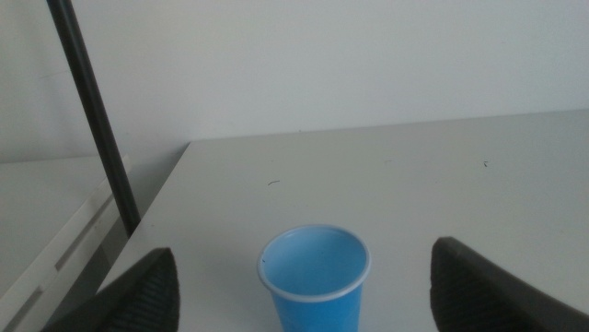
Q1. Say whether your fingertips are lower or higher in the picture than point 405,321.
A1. The fingertips are higher in the picture.

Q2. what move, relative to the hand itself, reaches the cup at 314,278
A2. Travel 1.2 cm to the right, 12.9 cm down and 17.6 cm forward.

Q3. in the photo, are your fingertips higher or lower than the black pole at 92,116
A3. In the photo, the fingertips appear lower than the black pole at 92,116.

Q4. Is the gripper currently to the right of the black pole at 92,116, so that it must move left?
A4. yes

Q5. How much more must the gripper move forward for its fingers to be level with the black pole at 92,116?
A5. 34.1 cm or so.

